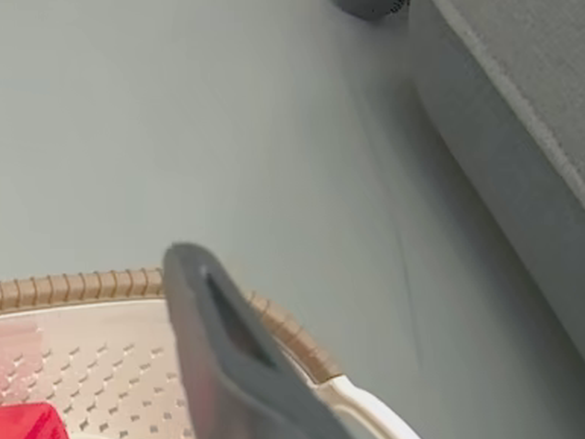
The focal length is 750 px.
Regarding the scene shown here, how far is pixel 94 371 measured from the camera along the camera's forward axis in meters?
0.316

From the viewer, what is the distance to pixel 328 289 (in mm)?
533

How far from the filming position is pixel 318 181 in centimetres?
58.2

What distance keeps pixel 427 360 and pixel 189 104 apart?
0.243m

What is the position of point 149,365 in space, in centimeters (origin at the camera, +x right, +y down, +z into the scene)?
(-6.0, 6.4, 32.4)

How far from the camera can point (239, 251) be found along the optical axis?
20.28 inches

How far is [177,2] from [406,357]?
1.081 feet

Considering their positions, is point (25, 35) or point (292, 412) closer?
point (292, 412)

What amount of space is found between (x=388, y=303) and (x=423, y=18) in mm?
201

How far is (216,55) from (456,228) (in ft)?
0.733

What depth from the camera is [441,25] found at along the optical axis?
55.8 centimetres

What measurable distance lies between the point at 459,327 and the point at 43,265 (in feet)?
0.955

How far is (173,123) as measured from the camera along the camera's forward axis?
1.804ft

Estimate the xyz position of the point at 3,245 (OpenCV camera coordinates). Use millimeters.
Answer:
(-173, 16, 434)

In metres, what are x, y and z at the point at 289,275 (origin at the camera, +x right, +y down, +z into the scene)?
(-0.003, 0.038, 0.524)

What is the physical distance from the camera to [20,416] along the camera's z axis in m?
0.302

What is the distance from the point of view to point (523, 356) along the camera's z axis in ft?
1.897

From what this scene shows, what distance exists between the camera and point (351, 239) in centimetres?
56.6

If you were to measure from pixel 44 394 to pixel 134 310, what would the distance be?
0.216ft
